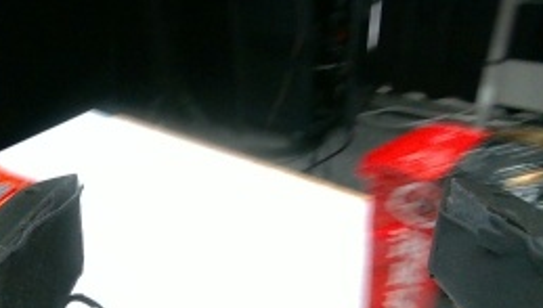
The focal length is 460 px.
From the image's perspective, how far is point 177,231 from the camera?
18.62 inches

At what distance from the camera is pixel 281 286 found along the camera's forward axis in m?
0.404

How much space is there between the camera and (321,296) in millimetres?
393

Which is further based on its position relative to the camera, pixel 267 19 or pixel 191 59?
pixel 191 59

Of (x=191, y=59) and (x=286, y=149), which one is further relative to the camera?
(x=286, y=149)

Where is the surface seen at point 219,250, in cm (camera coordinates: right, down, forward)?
(-5.3, 9.6, 44.6)

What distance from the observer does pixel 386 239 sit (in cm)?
24.5

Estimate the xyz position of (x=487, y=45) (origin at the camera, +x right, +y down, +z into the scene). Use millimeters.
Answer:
(902, -457, 2090)

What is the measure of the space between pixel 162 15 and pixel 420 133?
149.2 cm

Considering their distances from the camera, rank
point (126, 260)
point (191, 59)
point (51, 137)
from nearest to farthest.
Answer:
point (126, 260) → point (51, 137) → point (191, 59)

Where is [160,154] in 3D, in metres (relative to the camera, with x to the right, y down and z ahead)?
(-0.156, 0.000, 0.625)

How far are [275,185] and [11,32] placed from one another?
110.1 cm

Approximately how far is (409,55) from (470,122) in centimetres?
43.1

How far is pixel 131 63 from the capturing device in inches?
66.40

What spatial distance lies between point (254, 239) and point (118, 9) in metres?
1.371

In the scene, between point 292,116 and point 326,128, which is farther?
point 326,128

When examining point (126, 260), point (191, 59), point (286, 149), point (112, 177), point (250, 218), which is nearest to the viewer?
point (126, 260)

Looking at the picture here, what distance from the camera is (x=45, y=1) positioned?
1.322 metres

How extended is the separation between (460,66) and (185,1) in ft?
4.225

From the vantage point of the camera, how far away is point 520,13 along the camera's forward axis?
5.801ft

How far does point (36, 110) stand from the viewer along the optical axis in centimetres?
137.5

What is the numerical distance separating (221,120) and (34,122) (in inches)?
26.75

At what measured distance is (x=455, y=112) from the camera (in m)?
2.190
